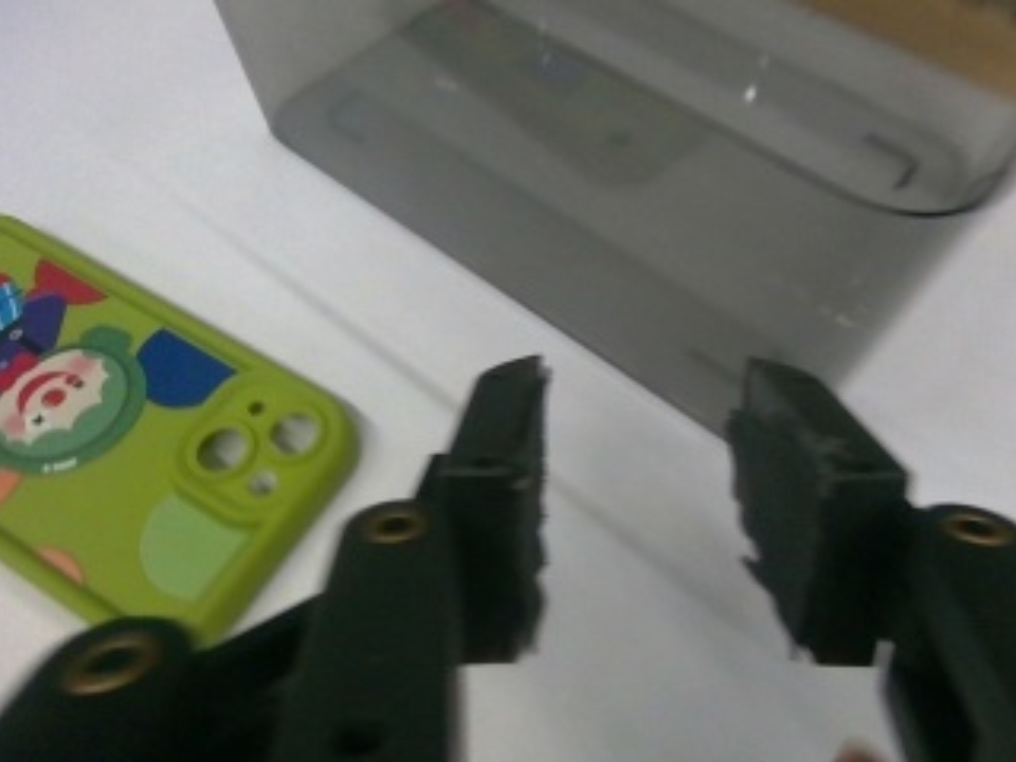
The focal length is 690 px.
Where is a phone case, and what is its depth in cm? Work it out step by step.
Location: (122, 452)
Edges: (13, 566), (161, 303)
Size in pixels = sqrt((161 - 13)^2 + (566 - 303)^2) = 302 px
Real size: about 7.7 cm
Distance = focal length * real size / size in pixels = 690 * 7.7 / 302 = 17.6 cm
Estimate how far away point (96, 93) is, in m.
0.262
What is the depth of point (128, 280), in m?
0.206
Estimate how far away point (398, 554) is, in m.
0.067
